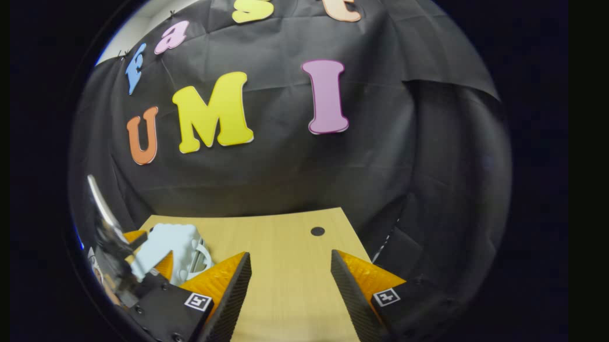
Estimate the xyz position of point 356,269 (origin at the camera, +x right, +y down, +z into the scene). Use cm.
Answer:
(4.1, 8.3, 11.5)

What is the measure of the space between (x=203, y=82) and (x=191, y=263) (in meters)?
0.762

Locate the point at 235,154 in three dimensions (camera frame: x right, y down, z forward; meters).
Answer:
(-0.279, -0.079, 0.700)

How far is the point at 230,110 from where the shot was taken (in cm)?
63.7

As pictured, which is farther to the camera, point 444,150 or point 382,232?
point 382,232

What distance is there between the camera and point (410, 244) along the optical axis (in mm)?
905

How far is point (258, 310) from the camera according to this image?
346mm

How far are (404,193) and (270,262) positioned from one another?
2.600ft

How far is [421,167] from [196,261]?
3.538 feet

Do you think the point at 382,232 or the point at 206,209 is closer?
the point at 206,209

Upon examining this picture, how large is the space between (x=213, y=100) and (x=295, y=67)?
0.355 meters

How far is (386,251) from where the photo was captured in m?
1.108

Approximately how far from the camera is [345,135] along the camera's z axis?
2.442 feet

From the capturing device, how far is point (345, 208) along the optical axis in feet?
2.908

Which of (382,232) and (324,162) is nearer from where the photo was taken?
(324,162)

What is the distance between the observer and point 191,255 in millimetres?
435

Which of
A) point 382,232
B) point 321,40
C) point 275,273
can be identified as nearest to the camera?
point 275,273

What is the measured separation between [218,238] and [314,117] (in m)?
0.688

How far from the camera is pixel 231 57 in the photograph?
0.565 meters

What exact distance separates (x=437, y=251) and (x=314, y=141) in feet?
3.058

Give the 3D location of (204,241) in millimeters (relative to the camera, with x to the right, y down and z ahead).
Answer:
(-373, 304, 567)

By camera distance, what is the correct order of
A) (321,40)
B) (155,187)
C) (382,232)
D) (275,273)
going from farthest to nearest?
(382,232), (155,187), (321,40), (275,273)

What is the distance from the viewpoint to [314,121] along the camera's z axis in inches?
27.51
